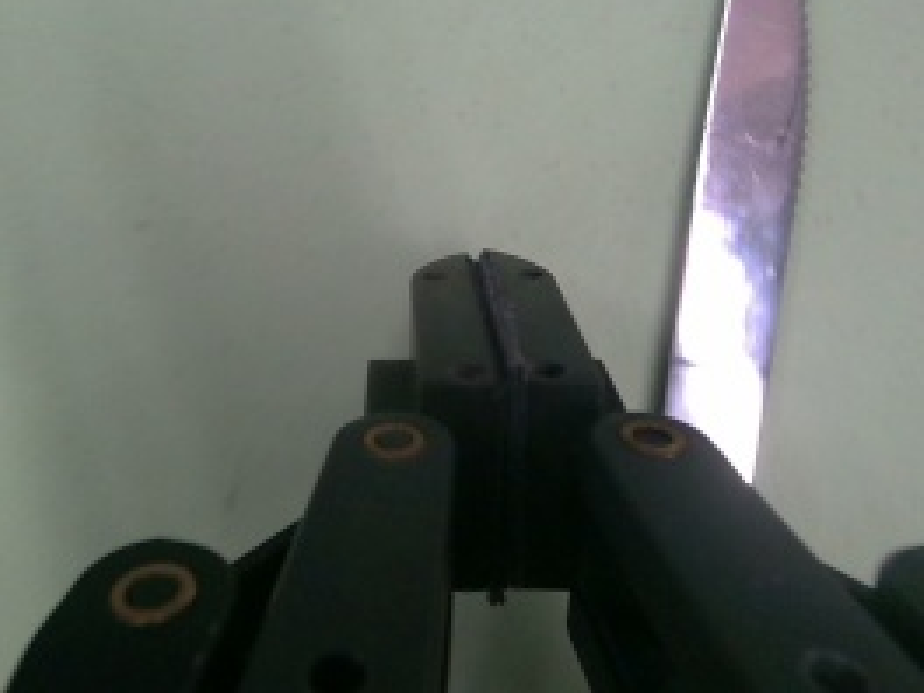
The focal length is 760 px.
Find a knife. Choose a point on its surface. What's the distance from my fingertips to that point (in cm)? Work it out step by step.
Where the fingertips would meet: at (465, 316), depth ~ 11.2 cm
Knife: at (747, 169), depth ~ 11.7 cm
Forward = object depth - fingertip depth = 11.7 - 11.2 = 0.5 cm
Right of the fingertips ~ 4.4 cm
Down from the fingertips ~ -2.2 cm
Straight-line distance = sqrt(forward**2 + right**2 + down**2) = sqrt(0.5**2 + 4.4**2 + (-2.2)**2) = 4.9 cm
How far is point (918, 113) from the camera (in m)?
0.12
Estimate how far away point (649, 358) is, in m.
0.12
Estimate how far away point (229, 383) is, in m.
0.12
